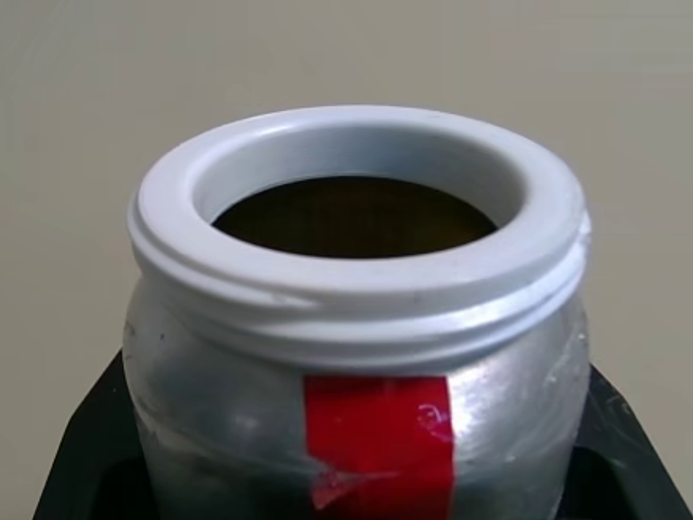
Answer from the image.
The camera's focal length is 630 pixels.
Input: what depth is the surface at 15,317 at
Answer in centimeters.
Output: 25.0 centimeters
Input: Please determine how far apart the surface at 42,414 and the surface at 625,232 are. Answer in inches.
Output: 9.7 inches
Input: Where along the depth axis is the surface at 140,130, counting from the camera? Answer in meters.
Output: 0.358 meters
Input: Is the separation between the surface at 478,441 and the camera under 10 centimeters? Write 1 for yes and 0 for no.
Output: 1
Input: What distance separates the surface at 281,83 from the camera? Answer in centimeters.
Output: 39.3 centimeters
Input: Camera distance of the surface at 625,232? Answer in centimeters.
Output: 27.9 centimeters
